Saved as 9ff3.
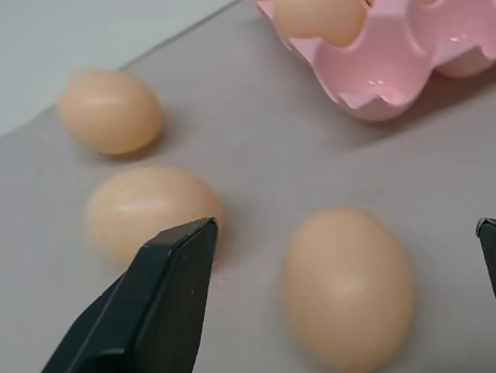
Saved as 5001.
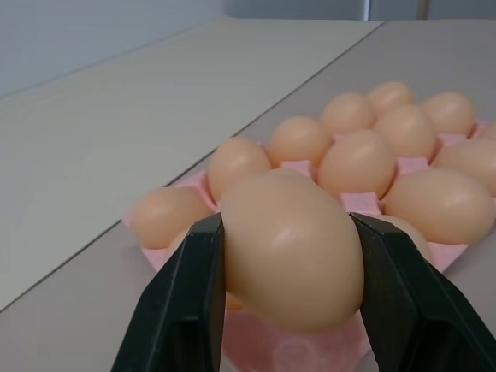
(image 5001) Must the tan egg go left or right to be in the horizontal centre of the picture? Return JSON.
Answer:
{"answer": "left"}
